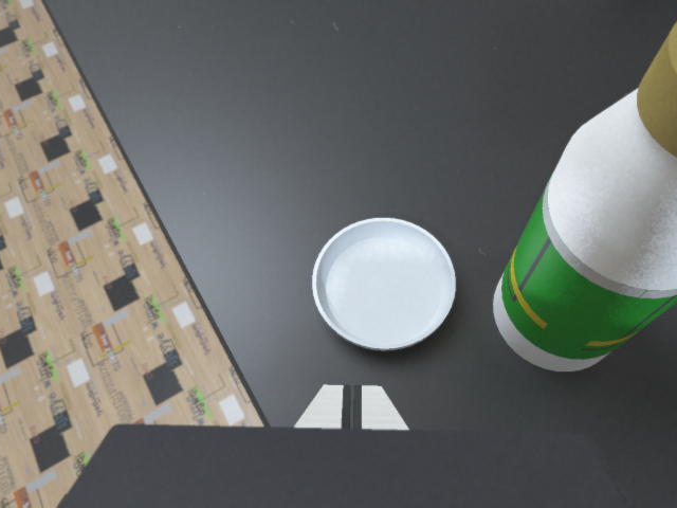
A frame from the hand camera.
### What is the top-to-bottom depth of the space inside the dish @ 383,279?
0.3 in

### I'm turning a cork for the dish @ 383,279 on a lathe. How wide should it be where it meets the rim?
1.9 in

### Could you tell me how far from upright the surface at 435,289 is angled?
89°

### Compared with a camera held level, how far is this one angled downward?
63°

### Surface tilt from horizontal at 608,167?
69°

